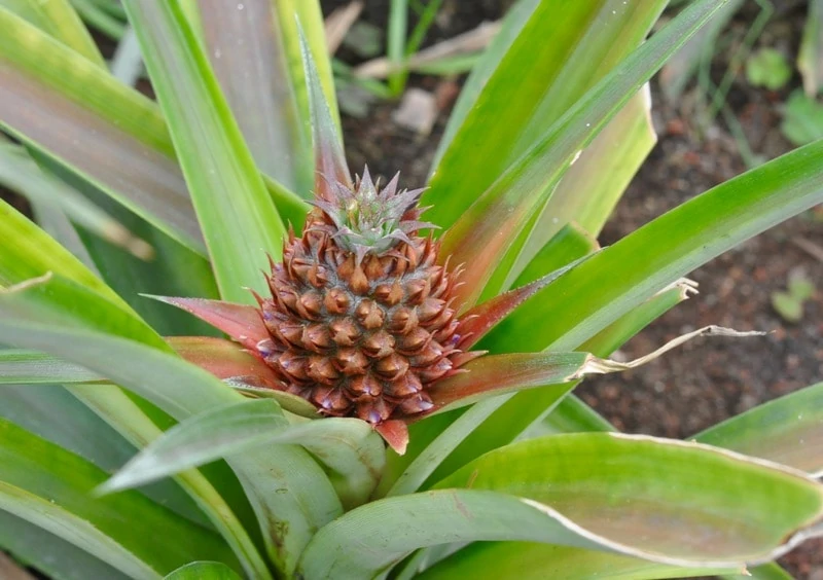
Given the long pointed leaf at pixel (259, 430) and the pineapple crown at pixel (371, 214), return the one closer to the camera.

the long pointed leaf

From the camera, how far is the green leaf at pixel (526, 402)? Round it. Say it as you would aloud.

twenty-three inches

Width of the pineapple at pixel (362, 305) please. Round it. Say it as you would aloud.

three inches

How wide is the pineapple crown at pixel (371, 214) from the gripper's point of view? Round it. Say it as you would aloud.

two inches

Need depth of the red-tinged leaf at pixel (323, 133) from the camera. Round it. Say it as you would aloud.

twenty-one inches

